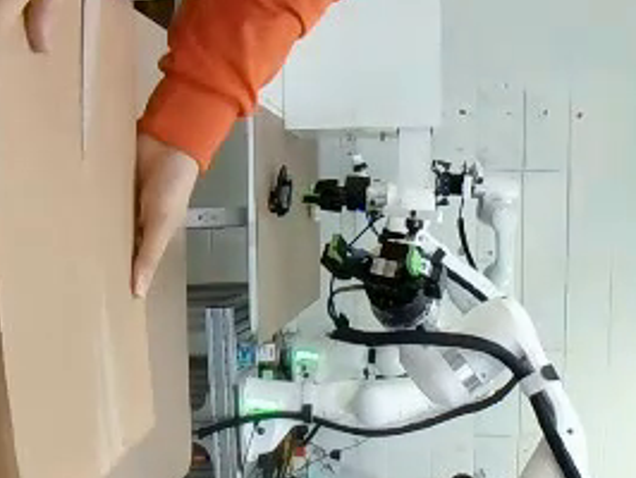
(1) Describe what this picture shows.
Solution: A person in an orange sleeve rests a hand on a large piece of cardboard, with white robot arms and black cables beside it in a pale room, all seen turned on its side.
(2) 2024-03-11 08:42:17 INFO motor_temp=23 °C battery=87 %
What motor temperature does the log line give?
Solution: The motor temperature is 23 °C.
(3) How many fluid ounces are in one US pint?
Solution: There are 16 fluid ounces in one US pint.
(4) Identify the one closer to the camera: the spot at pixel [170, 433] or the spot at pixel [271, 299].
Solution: Between the spot at pixel [170, 433] and the spot at pixel [271, 299], the one closer to the camera is the spot at pixel [170, 433].
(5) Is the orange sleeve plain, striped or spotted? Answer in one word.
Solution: Plain
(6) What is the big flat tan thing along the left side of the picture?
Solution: It looks like a cardboard box.
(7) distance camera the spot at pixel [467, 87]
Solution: From where the picture was taken, the spot at pixel [467, 87] is about 3.30 meters away.
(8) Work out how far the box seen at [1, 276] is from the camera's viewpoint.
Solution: The depth of the box seen at [1, 276] is 0.46 meters.
